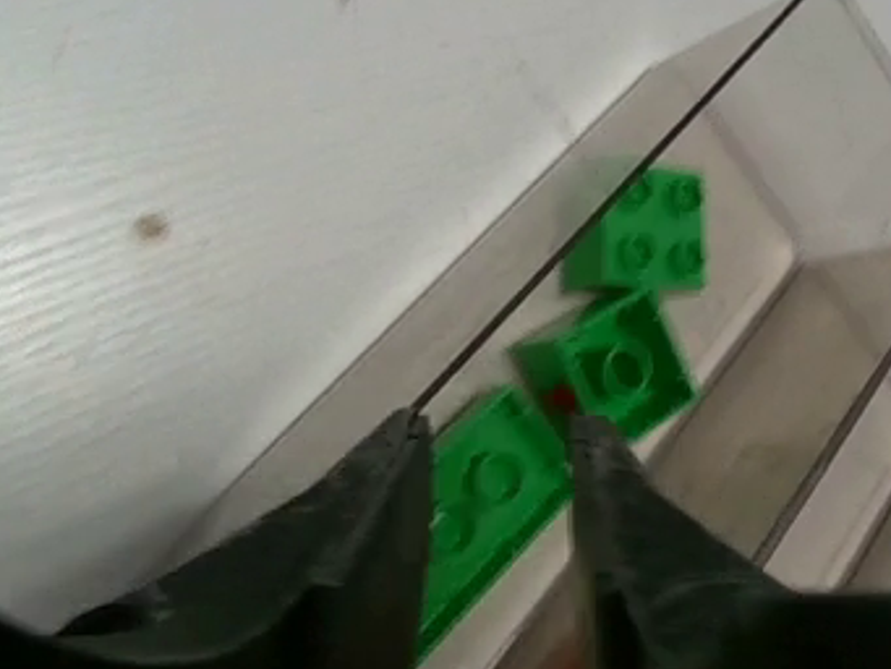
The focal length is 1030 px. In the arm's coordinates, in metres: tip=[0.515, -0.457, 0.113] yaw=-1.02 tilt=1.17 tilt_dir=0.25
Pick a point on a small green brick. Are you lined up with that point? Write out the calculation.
Small green brick: at (644, 244)
Going straight down, the gripper lands at: (284, 462)
Offset right in the image ≈ 0.080 m
Offset up in the image ≈ 0.055 m
Image right, in the arm's axes = (cos(yaw), sin(yaw)) = (cos(-1.02), sin(-1.02)) = (0.523, -0.852)
Image up, in the arm's axes = (-sin(yaw), cos(yaw)) = (0.852, 0.523)
Move = offset right × image right + offset up × image up = 0.080 × (0.523, -0.852) + 0.055 × (0.852, 0.523) = (0.089, -0.039) m
Target = tip + move = (0.515, -0.457) + (0.089, -0.039) = (0.604, -0.496) m
Length of the move = √(0.089² + (-0.039)²) = 0.097 m
Lined up (within 0.02 m)? 0.097 ≥ 0.02, so no
